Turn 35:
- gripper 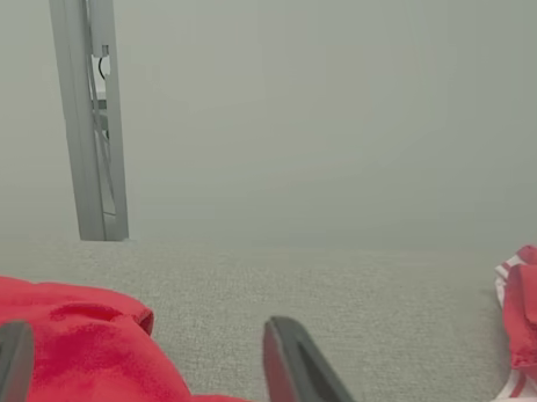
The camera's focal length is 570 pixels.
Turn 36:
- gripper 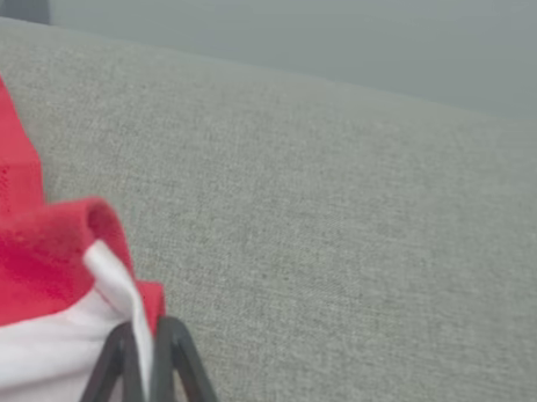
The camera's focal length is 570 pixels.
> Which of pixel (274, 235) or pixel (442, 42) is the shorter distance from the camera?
Pixel (274, 235)
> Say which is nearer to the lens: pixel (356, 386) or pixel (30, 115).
Pixel (356, 386)
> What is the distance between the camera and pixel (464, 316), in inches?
7.1 inches
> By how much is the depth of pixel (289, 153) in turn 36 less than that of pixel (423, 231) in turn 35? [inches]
22.4 inches
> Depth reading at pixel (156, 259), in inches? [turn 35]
17.6 inches
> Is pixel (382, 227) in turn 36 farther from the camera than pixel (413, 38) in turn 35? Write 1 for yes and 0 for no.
0
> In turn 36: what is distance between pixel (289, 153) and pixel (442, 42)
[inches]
14.2 inches
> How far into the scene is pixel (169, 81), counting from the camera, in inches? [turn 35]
28.6 inches
